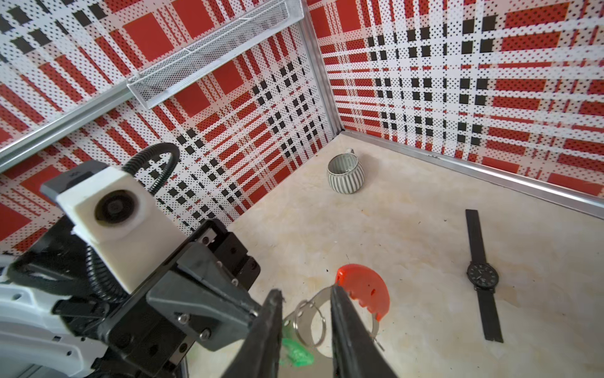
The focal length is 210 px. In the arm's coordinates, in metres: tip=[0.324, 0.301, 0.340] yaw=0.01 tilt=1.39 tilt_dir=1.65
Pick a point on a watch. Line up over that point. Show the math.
Watch: pixel (481, 273)
Spot straight below the gripper: below the image
Offset right in the image ≈ 0.200 m
Offset up in the image ≈ 0.153 m
Image right, in the arm's axes = (cos(yaw), sin(yaw)) = (cos(0.01), sin(0.01)) = (1.000, 0.010)
Image up, in the arm's axes = (-sin(yaw), cos(yaw)) = (-0.010, 1.000)
Move = offset right × image right + offset up × image up = 0.200 × (1.000, 0.010) + 0.153 × (-0.010, 1.000) = (0.198, 0.155) m
New position = tip + move = (0.324, 0.301) + (0.198, 0.155) = (0.522, 0.456) m
Distance to move = √(0.198² + 0.155²) = 0.251 m
Lined up already (within 0.02 m)? 0.251 ≥ 0.02, so no
